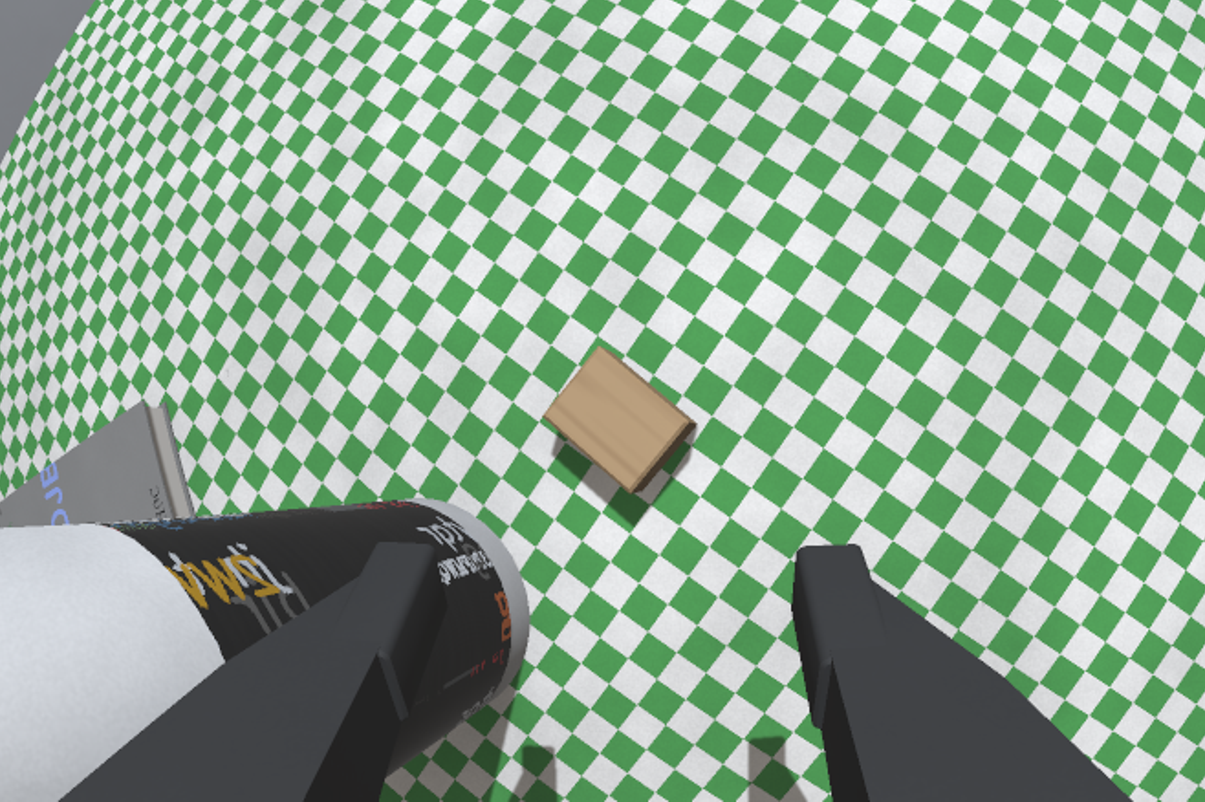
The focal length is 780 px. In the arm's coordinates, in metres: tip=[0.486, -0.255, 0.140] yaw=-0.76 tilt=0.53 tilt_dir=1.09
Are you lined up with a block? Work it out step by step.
Block: at (619, 420)
Where the gripper would land: (705, 521)
Gap right in the image ~ -0.019 m
Gap up in the image ~ 0.027 m
Image right, in the arm's axes = (cos(yaw), sin(yaw)) = (cos(-0.76), sin(-0.76)) = (0.725, -0.689)
Image up, in the arm's axes = (-sin(yaw), cos(yaw)) = (0.689, 0.725)
Move = gap right * image right + gap up * image up = -0.019 * (0.725, -0.689) + 0.027 * (0.689, 0.725) = (0.005, 0.033) m
Goal = tip + move = (0.486, -0.255) + (0.005, 0.033) = (0.491, -0.222) m
Length of the move = sqrt(0.005**2 + 0.033**2) = 0.033 m
Lined up (within 0.02 m)? 0.033 >= 0.02, so no
